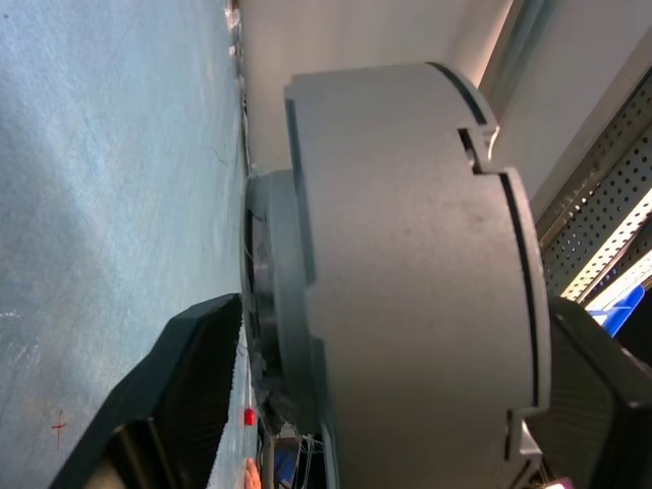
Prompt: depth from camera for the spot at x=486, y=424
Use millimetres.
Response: 66

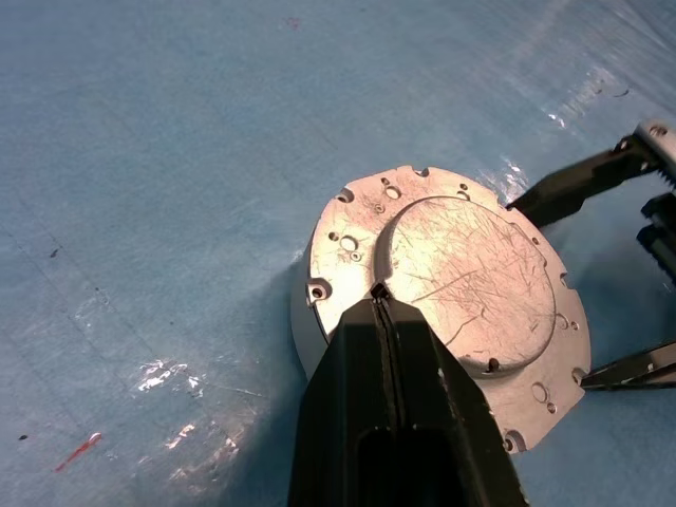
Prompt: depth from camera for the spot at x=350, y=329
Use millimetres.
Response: 79

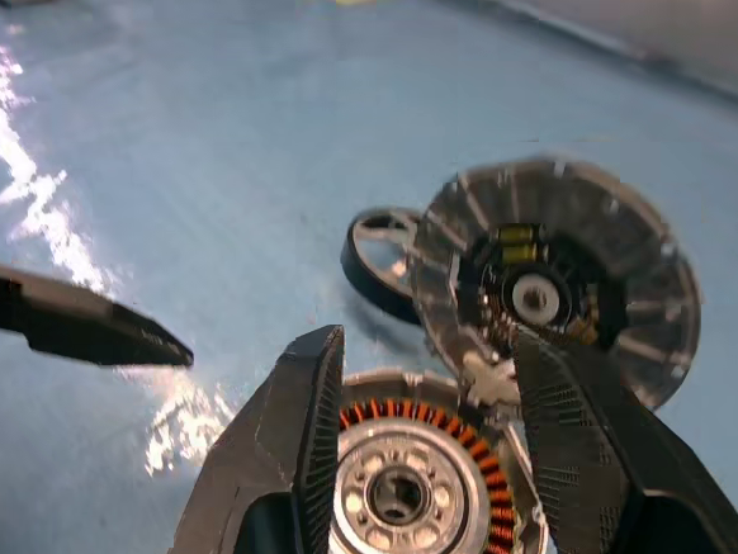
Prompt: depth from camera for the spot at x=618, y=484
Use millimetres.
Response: 64

